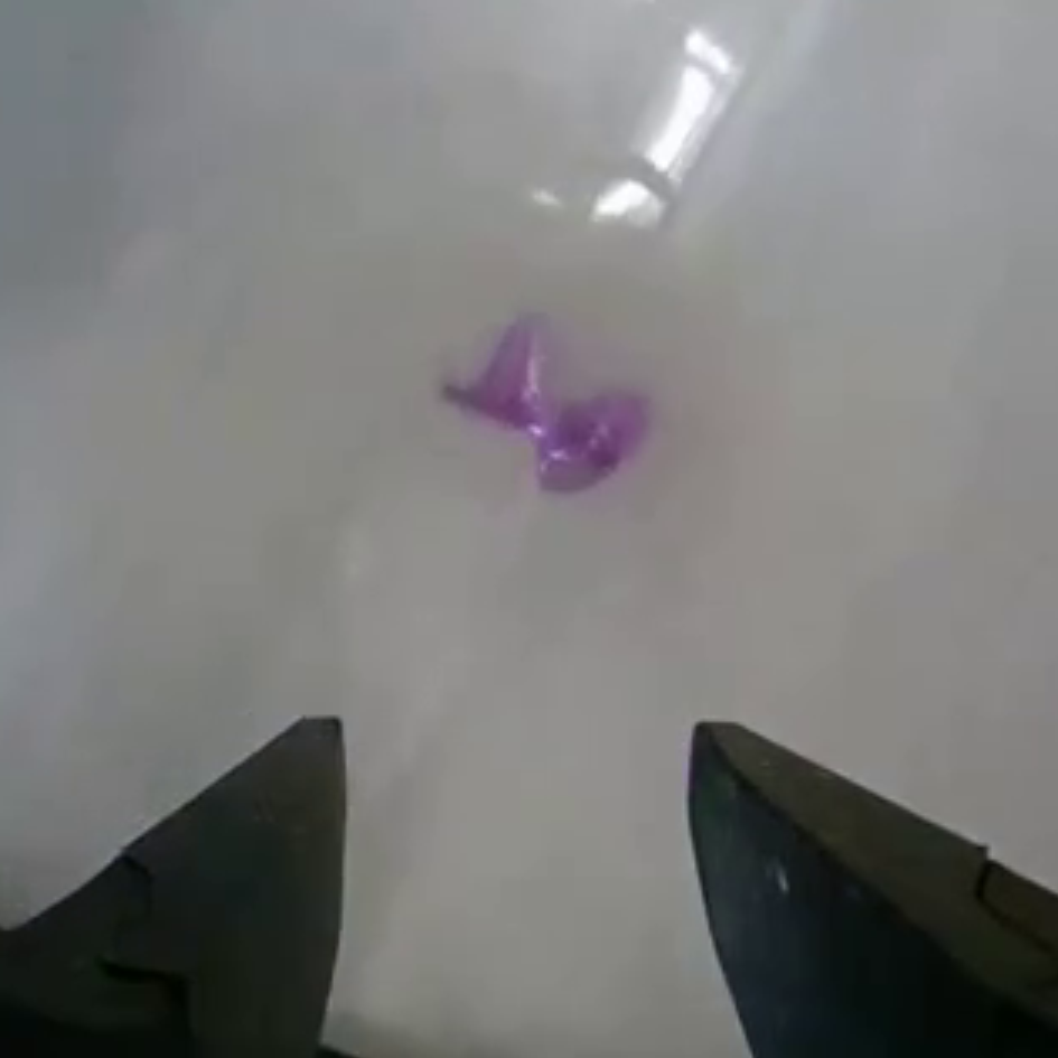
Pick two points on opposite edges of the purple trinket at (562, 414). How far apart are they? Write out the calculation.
Physical size ~ 3.3 cm
Edge pixels: (493, 350), (616, 465)
Size in the image = sqrt((616 - 493)**2 + (465 - 350)**2) = 168 px
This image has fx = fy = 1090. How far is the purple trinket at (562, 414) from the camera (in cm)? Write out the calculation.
Distance from the camera = focal length * physical size / size in the image = 1090 * 3.3 / 168 = 21.4 cm
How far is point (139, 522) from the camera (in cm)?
21.6
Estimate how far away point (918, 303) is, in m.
0.20
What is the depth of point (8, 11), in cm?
18.4
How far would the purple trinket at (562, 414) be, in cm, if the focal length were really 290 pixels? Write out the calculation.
Distance from the camera = focal length * physical size / size in the image = 290 * 3.3 / 168 = 5.7 cm
